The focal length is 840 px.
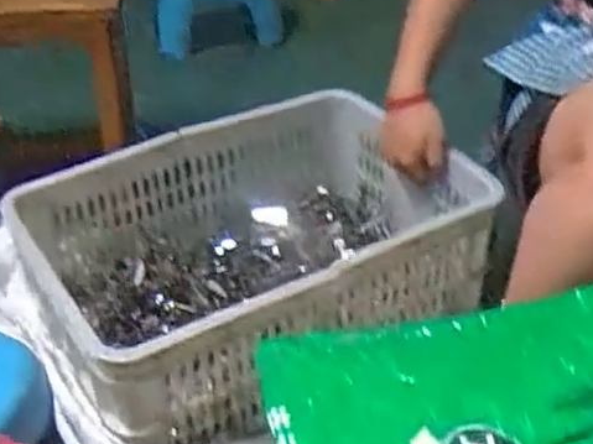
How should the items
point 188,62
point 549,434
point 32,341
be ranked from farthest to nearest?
point 188,62, point 32,341, point 549,434

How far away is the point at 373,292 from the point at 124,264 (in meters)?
0.343

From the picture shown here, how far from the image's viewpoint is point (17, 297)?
993 millimetres

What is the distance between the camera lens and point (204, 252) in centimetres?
115.5

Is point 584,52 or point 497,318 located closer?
point 497,318

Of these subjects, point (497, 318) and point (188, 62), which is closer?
point (497, 318)

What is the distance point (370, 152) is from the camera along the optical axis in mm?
1160

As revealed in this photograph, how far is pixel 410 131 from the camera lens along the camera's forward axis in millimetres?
1071

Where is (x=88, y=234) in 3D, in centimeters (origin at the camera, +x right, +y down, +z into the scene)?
(-28.2, 1.7, 112.7)

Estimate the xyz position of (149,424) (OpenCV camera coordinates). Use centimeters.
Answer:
(-15.4, 21.1, 87.1)

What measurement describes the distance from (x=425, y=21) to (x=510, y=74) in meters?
0.232

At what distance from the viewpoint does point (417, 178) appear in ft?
3.579

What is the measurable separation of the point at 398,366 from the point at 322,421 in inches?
2.90

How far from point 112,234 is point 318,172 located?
32.0 centimetres

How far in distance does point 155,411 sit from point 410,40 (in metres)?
0.657

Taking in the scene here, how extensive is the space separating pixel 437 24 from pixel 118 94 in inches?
22.62

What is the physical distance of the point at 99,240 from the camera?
1138 millimetres

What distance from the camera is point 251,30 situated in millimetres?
1979

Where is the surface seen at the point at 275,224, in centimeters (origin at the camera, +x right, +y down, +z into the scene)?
(-2.9, 0.3, 115.3)

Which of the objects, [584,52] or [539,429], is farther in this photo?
[584,52]

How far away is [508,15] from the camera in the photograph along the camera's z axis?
1.175 m

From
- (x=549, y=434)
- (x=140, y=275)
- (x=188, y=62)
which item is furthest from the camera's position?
(x=188, y=62)

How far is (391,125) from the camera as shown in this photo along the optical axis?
1086 millimetres
